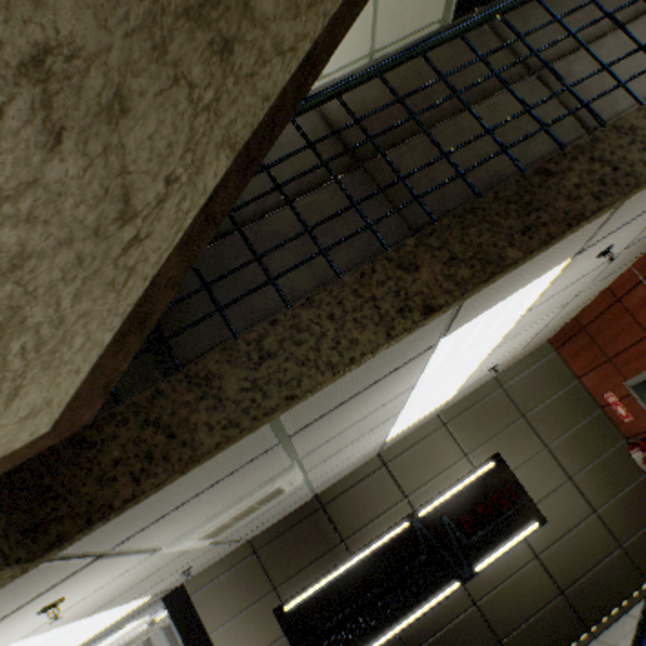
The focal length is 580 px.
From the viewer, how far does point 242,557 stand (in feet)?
24.8

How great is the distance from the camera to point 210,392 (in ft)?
6.69

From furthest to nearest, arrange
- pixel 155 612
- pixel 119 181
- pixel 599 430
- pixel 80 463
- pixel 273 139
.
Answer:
pixel 155 612 > pixel 599 430 > pixel 273 139 > pixel 80 463 > pixel 119 181

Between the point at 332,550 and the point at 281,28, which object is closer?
the point at 281,28

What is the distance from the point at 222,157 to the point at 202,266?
2.00 ft

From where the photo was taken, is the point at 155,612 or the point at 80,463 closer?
the point at 80,463

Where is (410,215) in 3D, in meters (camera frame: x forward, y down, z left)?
(2.65, -0.50, -0.41)

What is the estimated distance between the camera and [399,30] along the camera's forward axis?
6.35 m

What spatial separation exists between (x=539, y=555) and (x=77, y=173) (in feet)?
25.2

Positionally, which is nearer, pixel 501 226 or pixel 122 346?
pixel 122 346

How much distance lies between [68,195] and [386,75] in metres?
2.01

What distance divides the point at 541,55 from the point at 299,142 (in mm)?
1380

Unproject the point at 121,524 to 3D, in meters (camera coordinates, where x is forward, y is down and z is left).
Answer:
(2.58, 0.86, 0.86)

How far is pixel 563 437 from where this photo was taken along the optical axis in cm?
794

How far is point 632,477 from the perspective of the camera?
7741 mm

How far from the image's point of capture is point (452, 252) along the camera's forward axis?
220 centimetres

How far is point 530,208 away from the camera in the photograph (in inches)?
88.7

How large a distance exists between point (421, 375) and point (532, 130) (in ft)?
6.09

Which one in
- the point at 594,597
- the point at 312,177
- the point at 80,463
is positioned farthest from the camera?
the point at 594,597

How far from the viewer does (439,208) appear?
265 centimetres

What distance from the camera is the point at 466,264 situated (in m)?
2.18

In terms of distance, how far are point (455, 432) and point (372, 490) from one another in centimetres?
140

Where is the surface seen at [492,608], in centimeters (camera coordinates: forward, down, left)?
(728, 355, -213)
